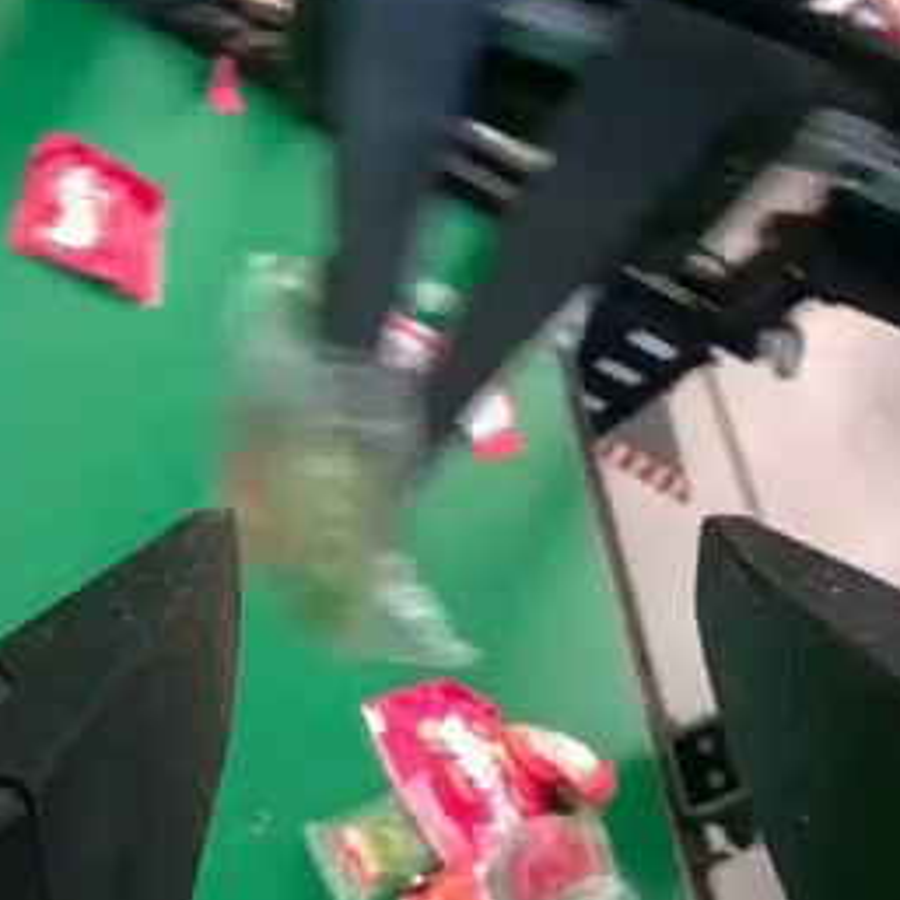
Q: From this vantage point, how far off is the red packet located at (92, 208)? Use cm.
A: 55.5
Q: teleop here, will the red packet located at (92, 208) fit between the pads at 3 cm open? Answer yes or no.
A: no
